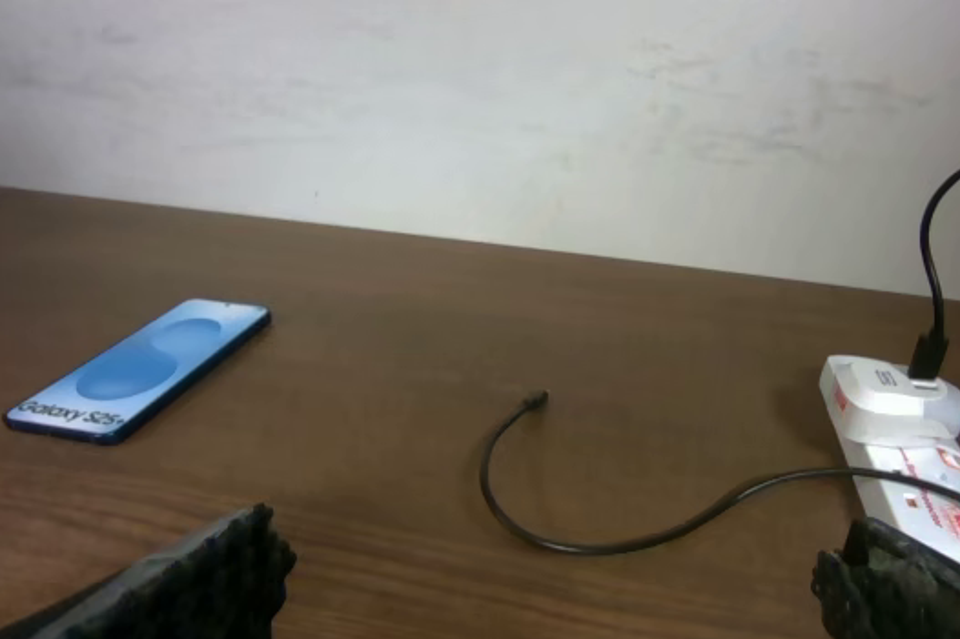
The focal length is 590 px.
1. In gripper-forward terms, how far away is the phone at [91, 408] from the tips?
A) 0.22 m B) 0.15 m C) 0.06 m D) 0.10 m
A
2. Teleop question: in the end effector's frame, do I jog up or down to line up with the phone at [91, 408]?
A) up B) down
B
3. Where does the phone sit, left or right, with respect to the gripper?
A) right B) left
B
